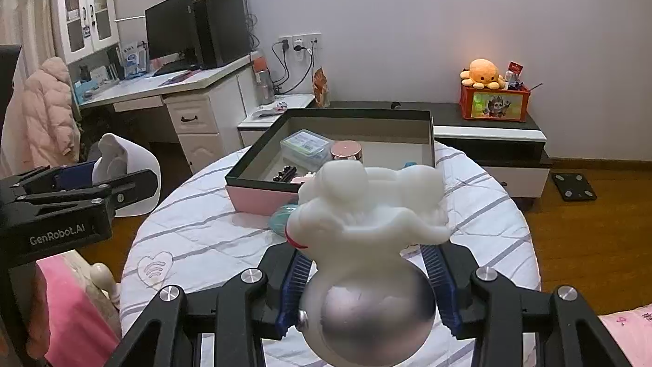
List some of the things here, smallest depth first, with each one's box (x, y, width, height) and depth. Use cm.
rose gold jar: [330, 140, 32, 21]; 40.0 cm
clear plastic case: [280, 129, 53, 42]; 45.2 cm
pink and black box: [225, 107, 209, 109]; 52.8 cm
orange octopus plush toy: [461, 59, 46, 31]; 118.9 cm
red box: [459, 85, 71, 37]; 124.2 cm
black bathroom scale: [551, 173, 46, 28]; 134.5 cm

